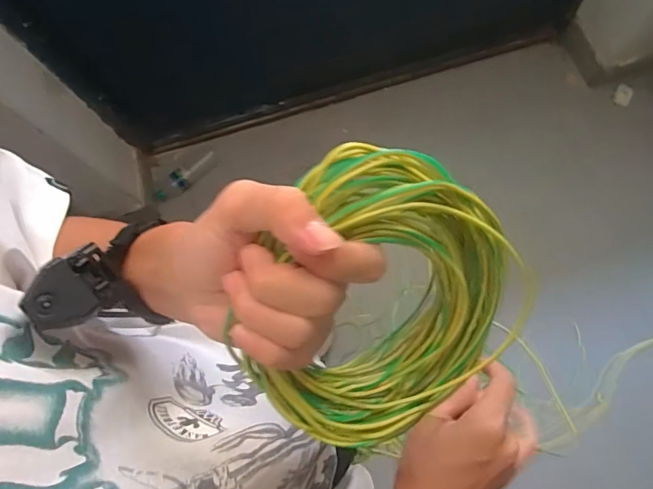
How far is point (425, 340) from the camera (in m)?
0.202
